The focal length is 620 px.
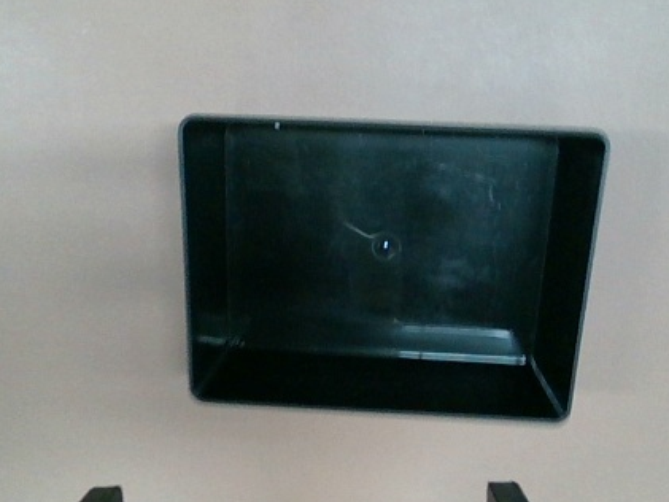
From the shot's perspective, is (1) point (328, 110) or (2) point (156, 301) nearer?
(1) point (328, 110)

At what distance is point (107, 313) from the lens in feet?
2.066

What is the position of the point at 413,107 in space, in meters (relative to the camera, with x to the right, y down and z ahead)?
(0.071, -0.128, 0.550)

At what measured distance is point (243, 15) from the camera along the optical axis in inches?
21.45

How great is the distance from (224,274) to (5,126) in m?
0.250

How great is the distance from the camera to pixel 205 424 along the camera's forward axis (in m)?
0.650

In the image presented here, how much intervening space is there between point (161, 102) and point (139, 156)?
0.056 metres

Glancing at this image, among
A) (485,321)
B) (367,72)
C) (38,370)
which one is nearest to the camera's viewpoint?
(367,72)

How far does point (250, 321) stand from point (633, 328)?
37.2 centimetres

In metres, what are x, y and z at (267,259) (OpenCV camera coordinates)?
(-0.064, 0.009, 0.598)

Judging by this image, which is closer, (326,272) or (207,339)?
(207,339)

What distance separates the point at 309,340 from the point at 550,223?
0.845 feet

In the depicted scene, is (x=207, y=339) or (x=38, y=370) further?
(x=38, y=370)

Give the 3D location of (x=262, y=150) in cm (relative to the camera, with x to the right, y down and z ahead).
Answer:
(-6.6, -9.3, 57.1)

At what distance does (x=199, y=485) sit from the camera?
0.668 m

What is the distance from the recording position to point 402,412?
522 mm

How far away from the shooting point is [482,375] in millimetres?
576

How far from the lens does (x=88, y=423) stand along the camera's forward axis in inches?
26.08

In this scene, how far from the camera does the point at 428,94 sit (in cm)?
54.6

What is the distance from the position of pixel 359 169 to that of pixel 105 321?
30.4 cm

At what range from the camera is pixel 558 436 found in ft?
2.015

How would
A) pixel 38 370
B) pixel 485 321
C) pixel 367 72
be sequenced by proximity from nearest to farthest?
pixel 367 72 < pixel 485 321 < pixel 38 370

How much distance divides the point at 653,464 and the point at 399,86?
0.455 meters
